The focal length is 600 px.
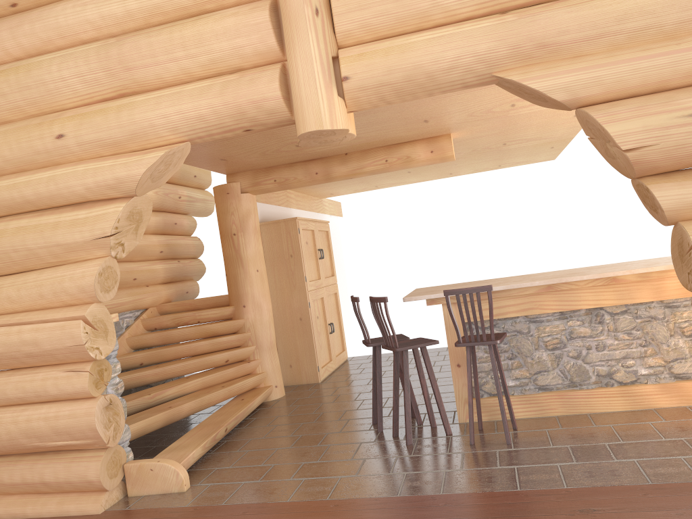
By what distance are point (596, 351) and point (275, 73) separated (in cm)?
374

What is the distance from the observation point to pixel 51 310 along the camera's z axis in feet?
16.0

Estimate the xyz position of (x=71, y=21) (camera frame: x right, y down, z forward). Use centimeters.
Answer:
(-215, -186, 469)

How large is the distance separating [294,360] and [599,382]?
14.5 feet

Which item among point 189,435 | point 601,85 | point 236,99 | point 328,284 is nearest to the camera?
point 601,85

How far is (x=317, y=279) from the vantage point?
9.31 m

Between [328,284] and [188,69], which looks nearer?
[188,69]

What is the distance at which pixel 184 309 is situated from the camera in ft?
26.7

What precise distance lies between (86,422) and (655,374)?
4.83m

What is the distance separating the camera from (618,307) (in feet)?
17.7

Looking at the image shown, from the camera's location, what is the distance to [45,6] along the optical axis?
4819mm

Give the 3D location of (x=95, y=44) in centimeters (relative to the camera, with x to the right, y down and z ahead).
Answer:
(-193, -165, 462)

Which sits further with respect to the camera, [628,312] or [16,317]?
[628,312]

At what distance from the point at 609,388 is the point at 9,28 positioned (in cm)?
594

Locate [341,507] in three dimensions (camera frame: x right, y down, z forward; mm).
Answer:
(-30, 1708, 4134)

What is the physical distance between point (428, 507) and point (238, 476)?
6.12ft

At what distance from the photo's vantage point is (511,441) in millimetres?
4976

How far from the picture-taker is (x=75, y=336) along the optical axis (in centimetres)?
464

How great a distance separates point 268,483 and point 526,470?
6.56 feet

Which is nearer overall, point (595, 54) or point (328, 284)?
point (595, 54)

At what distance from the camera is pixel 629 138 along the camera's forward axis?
3703 millimetres

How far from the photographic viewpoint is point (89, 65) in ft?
15.1

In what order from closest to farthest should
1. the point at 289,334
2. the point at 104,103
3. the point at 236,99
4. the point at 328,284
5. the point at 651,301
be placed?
the point at 236,99
the point at 104,103
the point at 651,301
the point at 289,334
the point at 328,284
